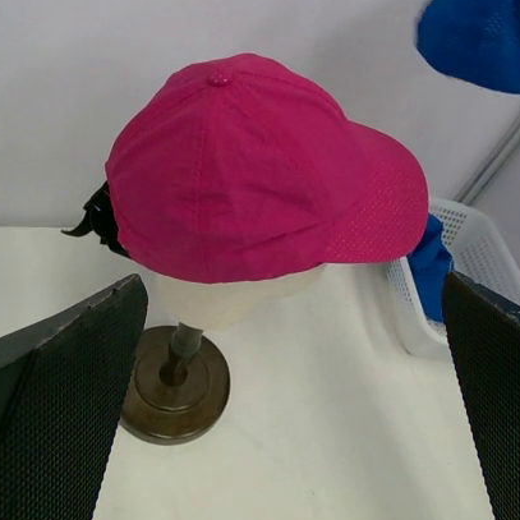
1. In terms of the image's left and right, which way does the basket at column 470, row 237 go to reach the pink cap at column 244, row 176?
left
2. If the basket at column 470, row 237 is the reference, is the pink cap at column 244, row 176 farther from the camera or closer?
closer
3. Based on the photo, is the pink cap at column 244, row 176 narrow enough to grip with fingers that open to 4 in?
No
